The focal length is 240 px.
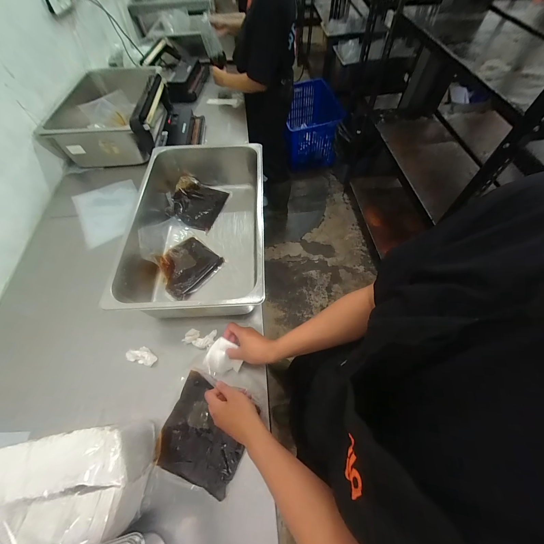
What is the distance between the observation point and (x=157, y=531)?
415 mm

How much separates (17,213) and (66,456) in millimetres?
760

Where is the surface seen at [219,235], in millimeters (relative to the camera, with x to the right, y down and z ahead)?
(-160, -110, 743)

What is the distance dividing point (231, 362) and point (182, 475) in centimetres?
20.9

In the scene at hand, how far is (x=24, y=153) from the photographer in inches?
31.07

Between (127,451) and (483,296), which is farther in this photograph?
(127,451)

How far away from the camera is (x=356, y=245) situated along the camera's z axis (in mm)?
1817

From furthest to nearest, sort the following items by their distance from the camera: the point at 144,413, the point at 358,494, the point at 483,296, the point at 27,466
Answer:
the point at 144,413 > the point at 27,466 > the point at 358,494 > the point at 483,296

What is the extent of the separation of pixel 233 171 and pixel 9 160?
0.678 meters

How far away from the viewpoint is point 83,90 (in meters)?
1.061

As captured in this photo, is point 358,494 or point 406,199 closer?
point 358,494

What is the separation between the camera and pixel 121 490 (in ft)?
1.140

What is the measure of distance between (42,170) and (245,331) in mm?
946

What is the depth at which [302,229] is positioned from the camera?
201.8 centimetres

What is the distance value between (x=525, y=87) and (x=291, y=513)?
4.097 ft

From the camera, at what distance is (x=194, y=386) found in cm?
51.3

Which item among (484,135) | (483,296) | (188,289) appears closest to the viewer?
(483,296)

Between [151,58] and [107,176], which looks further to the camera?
[151,58]

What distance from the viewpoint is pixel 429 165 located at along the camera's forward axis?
1324mm

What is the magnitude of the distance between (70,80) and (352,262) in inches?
69.44

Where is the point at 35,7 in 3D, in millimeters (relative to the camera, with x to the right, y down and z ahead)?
(-858, -960, 880)

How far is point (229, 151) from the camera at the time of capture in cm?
75.9

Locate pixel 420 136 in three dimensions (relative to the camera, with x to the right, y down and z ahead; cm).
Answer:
(85.3, -77.7, 138.7)
